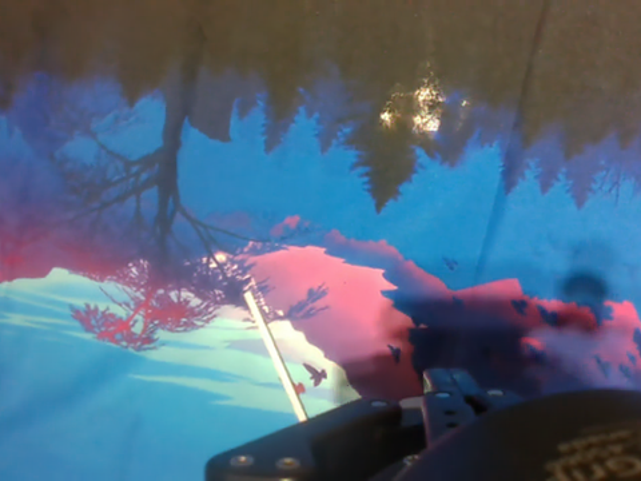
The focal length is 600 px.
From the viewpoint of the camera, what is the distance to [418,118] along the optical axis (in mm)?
412

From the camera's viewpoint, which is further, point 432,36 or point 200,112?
point 200,112

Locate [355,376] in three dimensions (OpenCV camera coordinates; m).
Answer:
(0.026, 0.098, 0.434)

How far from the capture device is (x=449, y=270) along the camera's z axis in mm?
418

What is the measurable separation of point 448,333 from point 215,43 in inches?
10.31

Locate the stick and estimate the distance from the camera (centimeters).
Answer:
(274, 350), 44.2 centimeters

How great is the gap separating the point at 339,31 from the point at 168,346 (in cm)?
25.8

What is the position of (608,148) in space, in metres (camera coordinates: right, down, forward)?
(0.191, -0.061, 0.395)

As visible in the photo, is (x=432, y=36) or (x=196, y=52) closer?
(x=432, y=36)

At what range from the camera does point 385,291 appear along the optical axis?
42.6 cm

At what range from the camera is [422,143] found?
1.355 ft

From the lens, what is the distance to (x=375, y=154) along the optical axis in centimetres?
41.9

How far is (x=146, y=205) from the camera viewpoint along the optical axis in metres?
0.449

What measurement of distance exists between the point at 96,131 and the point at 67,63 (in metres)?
0.053

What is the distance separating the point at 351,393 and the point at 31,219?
272mm

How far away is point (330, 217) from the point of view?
42.8 centimetres

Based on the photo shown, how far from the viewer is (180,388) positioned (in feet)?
1.492
